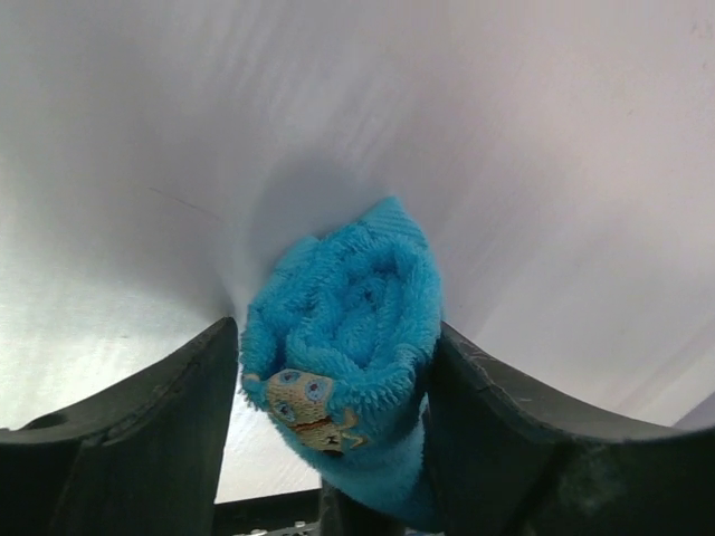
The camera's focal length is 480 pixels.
Question: Work out whether the blue towel @ (350,312) or pixel (679,241) is the more distant one.
Answer: Pixel (679,241).

Question: Where along the depth axis is pixel (478,357), counting from the camera?
Answer: Around 4.3 inches.

Question: Which one is deeper in the image, pixel (304,34) or pixel (267,266)?
Answer: Pixel (267,266).

Question: Work out how far the blue towel @ (350,312) is from pixel (304,34).
Answer: Around 2.7 inches.

Question: Given pixel (199,262) and pixel (598,211), return the one farther from the camera.
Answer: Pixel (598,211).

